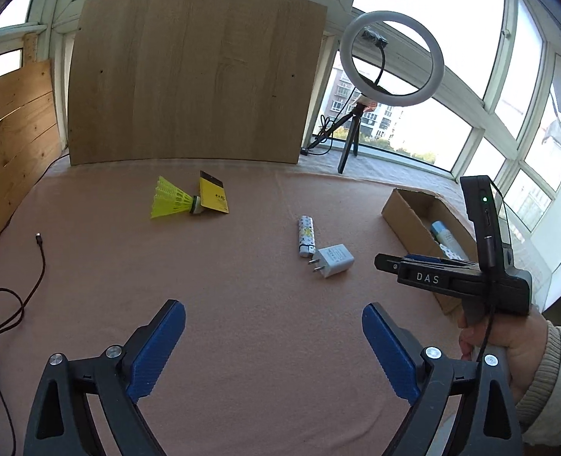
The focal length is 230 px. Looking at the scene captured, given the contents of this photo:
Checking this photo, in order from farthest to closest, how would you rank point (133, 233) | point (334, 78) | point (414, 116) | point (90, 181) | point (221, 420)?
point (414, 116), point (334, 78), point (90, 181), point (133, 233), point (221, 420)

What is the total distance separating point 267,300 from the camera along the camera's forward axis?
0.839 feet

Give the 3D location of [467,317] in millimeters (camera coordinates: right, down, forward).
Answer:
(148, 68, 130)

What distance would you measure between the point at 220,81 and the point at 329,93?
1.082 ft

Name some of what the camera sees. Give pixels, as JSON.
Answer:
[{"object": "ring light", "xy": [391, 60]}]

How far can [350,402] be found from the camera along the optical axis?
18.0 cm

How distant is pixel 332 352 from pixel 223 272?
0.156 meters

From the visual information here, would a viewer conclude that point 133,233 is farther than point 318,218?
No

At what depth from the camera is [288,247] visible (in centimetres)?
32.7

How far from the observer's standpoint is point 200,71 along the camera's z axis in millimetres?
368

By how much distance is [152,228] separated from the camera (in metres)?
0.292

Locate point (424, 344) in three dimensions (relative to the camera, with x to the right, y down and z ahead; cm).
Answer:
(19.7, 15.6, 24.4)

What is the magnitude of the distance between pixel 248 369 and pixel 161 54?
0.534 m

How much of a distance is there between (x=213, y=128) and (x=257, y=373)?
1.455ft

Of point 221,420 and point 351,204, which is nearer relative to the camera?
point 221,420

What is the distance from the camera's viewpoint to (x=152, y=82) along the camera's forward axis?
0.347 meters

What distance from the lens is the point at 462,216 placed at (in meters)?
0.587

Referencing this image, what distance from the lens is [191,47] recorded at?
333 millimetres
